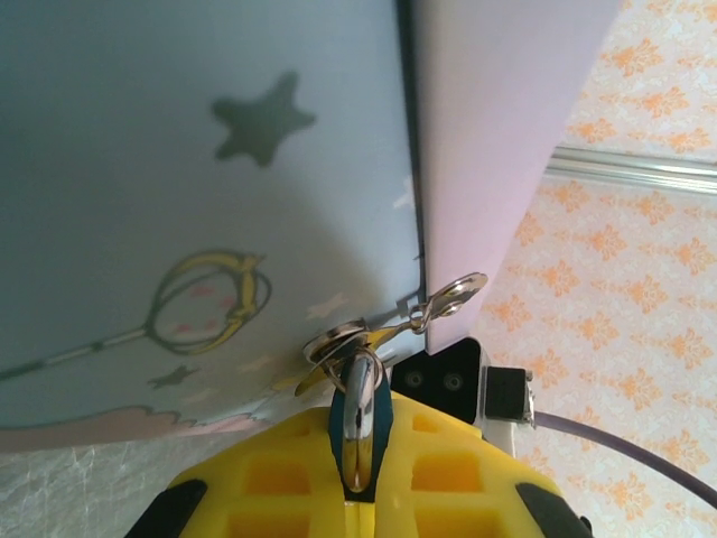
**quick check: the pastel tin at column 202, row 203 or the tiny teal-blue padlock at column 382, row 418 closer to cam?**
The pastel tin.

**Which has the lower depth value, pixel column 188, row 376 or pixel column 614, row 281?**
Pixel column 188, row 376.

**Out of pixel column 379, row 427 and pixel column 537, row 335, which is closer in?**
Pixel column 379, row 427.

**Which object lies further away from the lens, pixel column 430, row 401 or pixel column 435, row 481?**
Pixel column 430, row 401.

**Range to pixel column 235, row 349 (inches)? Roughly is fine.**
About 3 inches.

